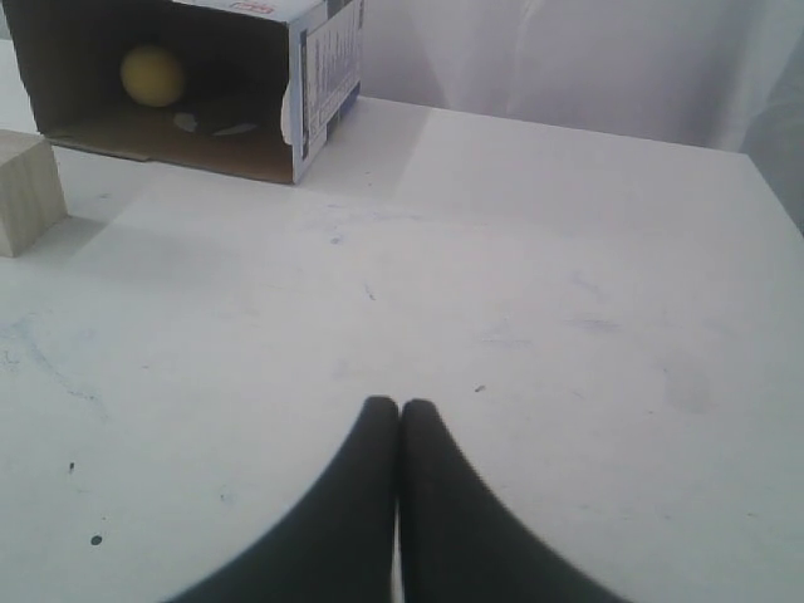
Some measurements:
Relative to the hand, does the pale wooden cube fall on the left or right?
left

Forward distance along the gripper's pointing direction, fingertips to the pale wooden cube? No need to be exact. Say it as you would aloud.
thirty-two centimetres

